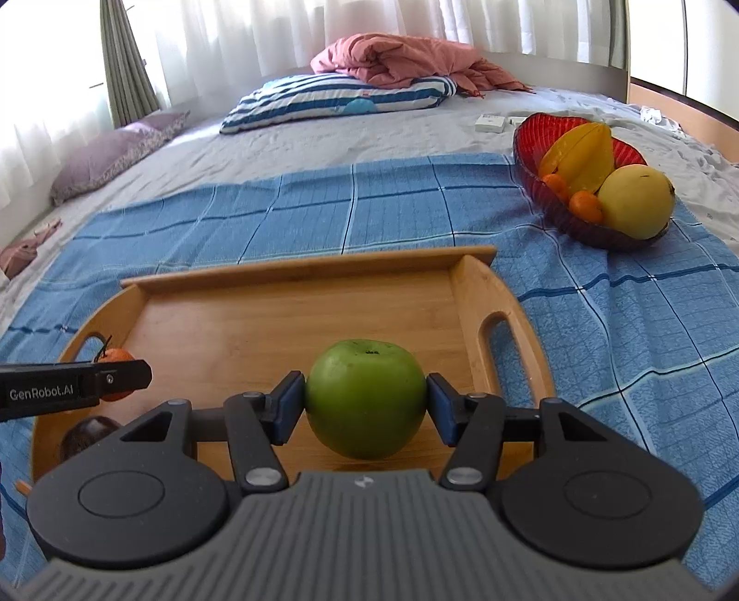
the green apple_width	4.5 centimetres
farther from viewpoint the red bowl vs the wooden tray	the red bowl
